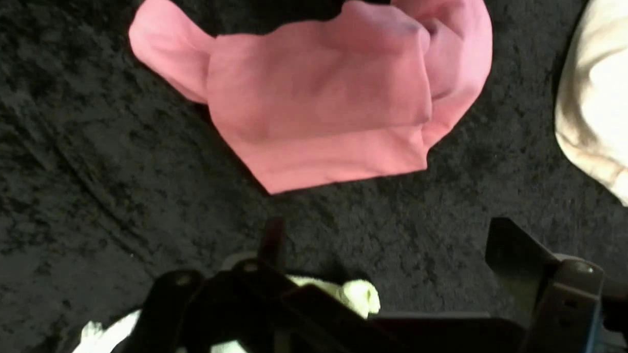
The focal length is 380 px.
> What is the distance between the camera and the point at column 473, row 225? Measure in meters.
About 0.354 meters
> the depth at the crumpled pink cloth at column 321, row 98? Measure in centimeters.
About 22.0 centimeters
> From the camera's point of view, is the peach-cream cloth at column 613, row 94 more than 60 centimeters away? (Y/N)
N
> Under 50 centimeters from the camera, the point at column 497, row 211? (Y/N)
Y
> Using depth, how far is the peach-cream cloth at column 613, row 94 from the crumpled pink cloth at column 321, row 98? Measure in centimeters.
About 23.8 centimeters
